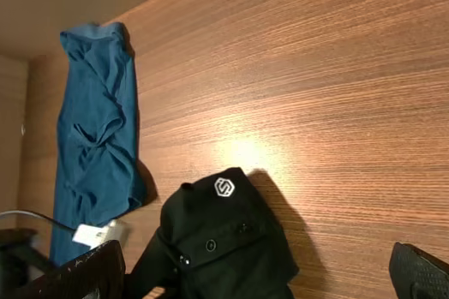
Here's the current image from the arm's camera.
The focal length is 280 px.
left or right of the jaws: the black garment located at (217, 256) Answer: left
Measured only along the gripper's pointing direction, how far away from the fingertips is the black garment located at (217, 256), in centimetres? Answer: 11.0 centimetres
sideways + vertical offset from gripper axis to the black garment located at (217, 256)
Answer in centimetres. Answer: left 4.0 centimetres, then down 11.0 centimetres
